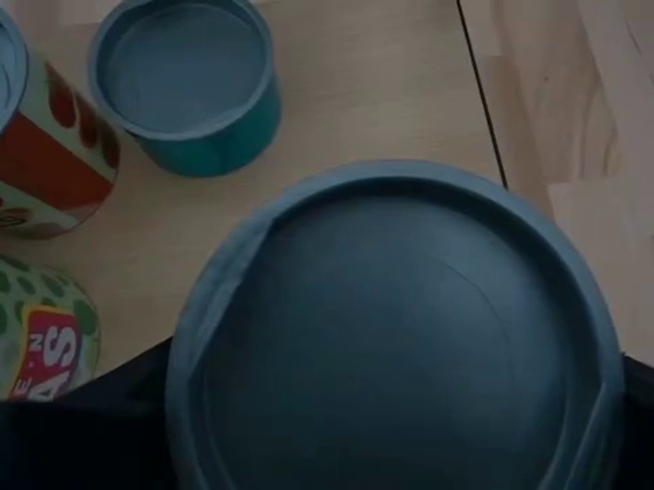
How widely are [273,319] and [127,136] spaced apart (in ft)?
0.461

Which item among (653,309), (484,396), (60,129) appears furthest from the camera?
(653,309)

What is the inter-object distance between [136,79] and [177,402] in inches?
5.12

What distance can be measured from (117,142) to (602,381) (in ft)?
0.594

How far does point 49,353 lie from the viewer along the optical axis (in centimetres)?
13.5

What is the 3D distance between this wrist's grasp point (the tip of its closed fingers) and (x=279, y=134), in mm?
101

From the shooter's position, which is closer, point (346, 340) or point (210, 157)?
point (346, 340)

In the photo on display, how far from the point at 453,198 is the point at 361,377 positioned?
3.3cm

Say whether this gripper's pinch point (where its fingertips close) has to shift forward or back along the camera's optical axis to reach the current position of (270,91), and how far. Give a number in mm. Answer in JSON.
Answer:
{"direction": "forward", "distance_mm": 49}

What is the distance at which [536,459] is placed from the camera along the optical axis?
6.9 cm

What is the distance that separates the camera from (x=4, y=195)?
13.7 cm

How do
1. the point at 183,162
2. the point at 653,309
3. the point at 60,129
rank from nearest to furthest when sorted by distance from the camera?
the point at 60,129, the point at 183,162, the point at 653,309

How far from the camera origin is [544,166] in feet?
0.734

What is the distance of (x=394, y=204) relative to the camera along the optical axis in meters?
0.075

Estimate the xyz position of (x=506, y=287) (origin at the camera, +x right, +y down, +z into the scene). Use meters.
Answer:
(0.030, 0.007, 0.073)

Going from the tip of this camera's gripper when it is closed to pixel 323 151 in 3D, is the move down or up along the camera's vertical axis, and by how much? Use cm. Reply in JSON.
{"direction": "up", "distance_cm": 5.8}

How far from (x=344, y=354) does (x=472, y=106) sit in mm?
144

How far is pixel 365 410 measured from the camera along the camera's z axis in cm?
7.2

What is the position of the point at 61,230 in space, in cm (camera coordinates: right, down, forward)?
(-10.1, -0.5, 17.0)

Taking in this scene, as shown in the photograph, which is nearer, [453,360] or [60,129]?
[453,360]

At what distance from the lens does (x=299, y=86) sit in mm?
184

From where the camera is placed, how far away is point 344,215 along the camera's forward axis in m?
0.076

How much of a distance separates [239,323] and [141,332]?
4.13 inches

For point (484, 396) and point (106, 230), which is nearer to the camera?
point (484, 396)

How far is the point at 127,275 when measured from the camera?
0.167 m

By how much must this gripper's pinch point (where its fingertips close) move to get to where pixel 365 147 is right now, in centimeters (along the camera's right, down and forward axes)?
(0.3, -5.9, 6.9)

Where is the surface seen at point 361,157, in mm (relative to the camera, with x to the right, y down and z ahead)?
(14, -35, 177)
